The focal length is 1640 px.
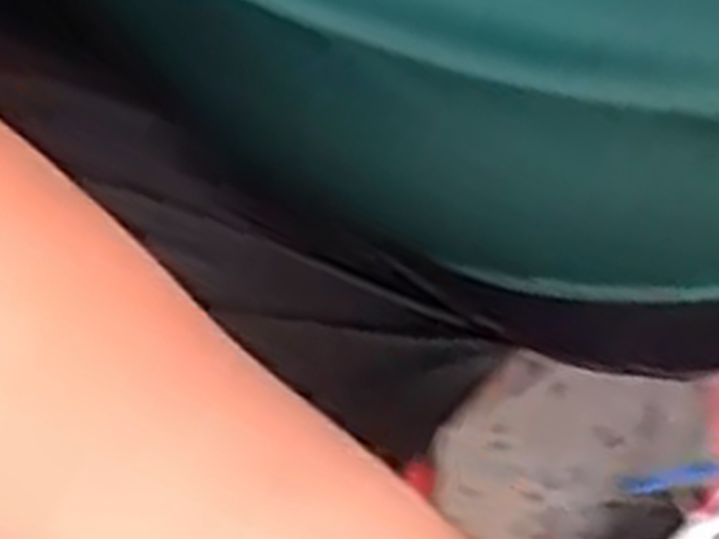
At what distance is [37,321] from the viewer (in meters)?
0.351

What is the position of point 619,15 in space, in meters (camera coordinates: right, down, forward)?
(0.055, -0.053, 0.344)

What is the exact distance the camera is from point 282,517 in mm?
328

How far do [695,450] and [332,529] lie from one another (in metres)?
0.557

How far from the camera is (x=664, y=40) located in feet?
1.130

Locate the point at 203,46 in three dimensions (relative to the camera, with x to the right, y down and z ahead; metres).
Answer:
(-0.044, -0.063, 0.476)

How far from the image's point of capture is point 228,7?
47.9 cm

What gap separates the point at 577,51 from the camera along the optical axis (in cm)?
35.2

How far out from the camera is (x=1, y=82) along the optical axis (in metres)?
0.456

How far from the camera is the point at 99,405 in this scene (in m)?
0.342

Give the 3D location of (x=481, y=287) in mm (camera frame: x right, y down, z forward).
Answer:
(36, 5, 486)

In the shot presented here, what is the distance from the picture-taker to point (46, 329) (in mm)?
351

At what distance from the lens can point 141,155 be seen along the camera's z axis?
1.532ft
